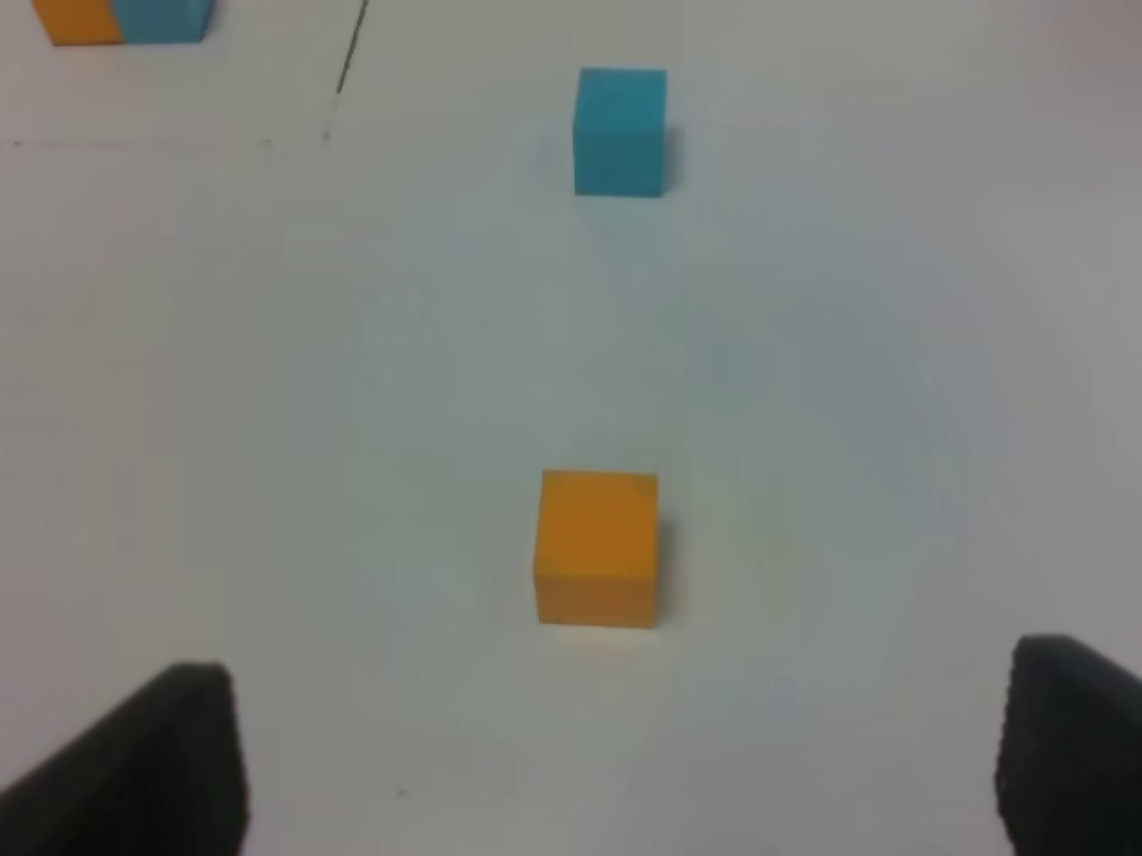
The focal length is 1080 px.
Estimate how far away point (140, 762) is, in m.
0.095
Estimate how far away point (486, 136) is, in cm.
53.7
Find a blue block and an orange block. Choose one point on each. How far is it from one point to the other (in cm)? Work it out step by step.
Blue block: at (620, 111), depth ≈ 48.6 cm
Orange block: at (596, 543), depth ≈ 35.7 cm
Difference in the image plane ≈ 18.0 cm
Depth difference = 48.6 − 35.7 = 12.9 cm
Total distance = √(difference in the image plane² + depth difference²) = √(18.0² + 12.9²) = 22.1 cm
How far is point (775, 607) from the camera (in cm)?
38.5
